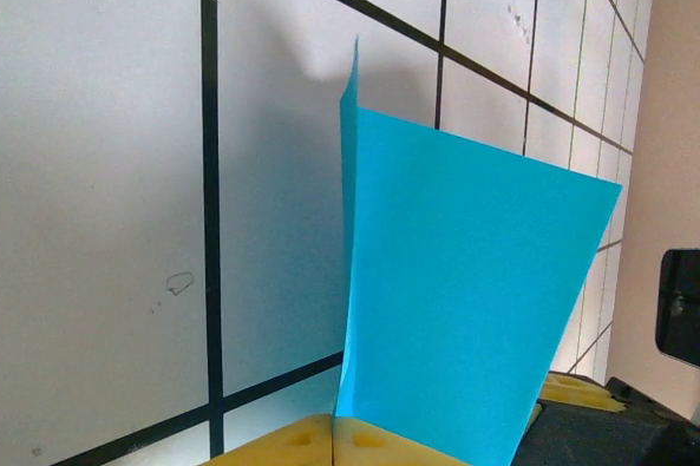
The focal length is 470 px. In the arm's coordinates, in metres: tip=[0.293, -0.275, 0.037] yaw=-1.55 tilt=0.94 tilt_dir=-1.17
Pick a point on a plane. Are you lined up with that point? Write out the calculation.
Plane: pixel (464, 303)
Going straight down, the gripper lands at: (236, 403)
Offset right in the image ≈ 0.034 m
Offset up in the image ≈ 0.024 m
Image right, in the arm's axes = (cos(yaw), sin(yaw)) = (cos(-1.55), sin(-1.55)) = (0.021, -1.000)
Image up, in the arm's axes = (-sin(yaw), cos(yaw)) = (1.000, 0.021)
Move = offset right × image right + offset up × image up = 0.034 × (0.021, -1.000) + 0.024 × (1.000, 0.021) = (0.025, -0.033) m
New position = tip + move = (0.293, -0.275) + (0.025, -0.033) = (0.318, -0.308) m
Length of the move = √(0.025² + (-0.033)²) = 0.041 m
Lined up (within 0.02 m)? 0.041 ≥ 0.02, so no
